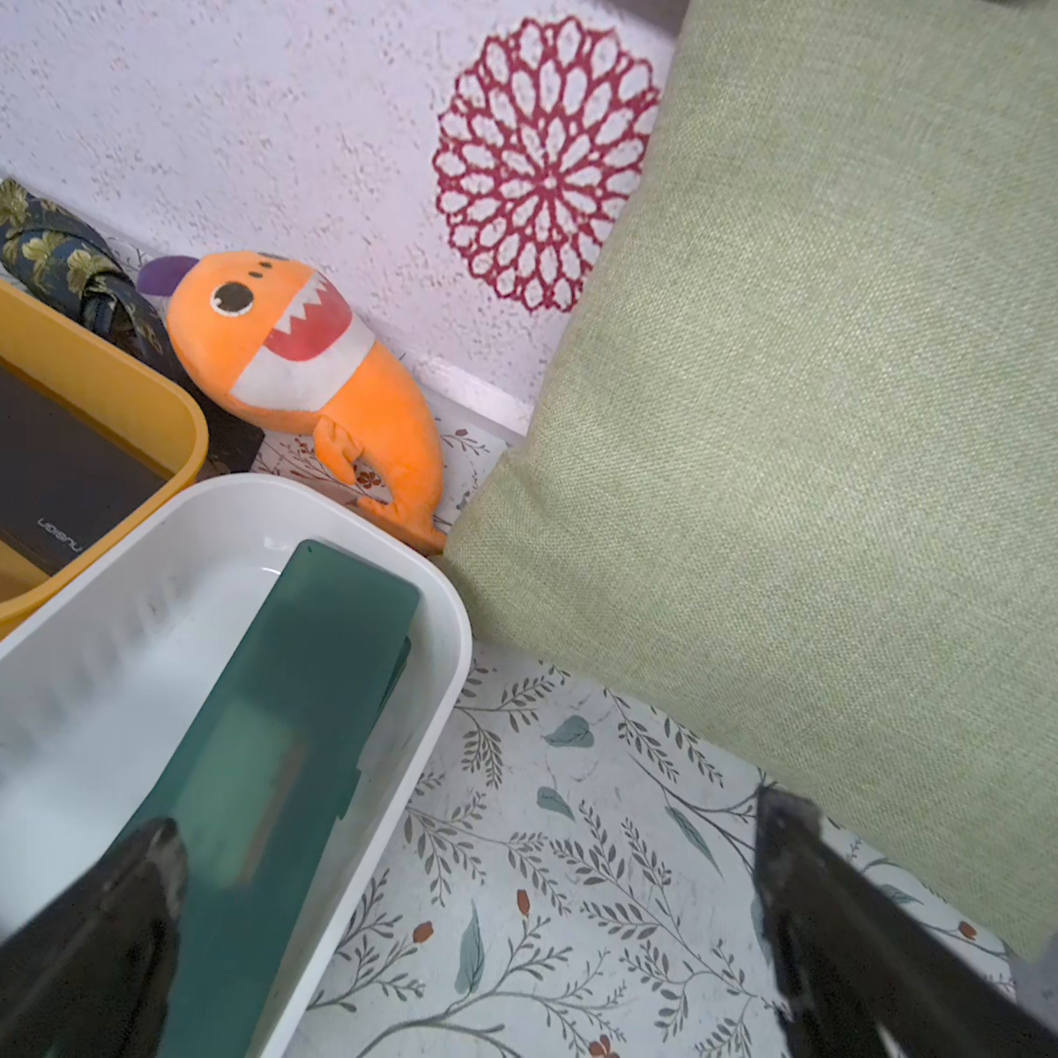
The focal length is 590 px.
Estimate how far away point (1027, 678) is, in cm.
26.5
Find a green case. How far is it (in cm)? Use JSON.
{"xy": [263, 769], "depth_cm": 24.6}
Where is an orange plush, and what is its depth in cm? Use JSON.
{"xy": [275, 346], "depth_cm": 35.8}
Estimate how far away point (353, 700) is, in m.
0.272
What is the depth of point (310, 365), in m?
0.368
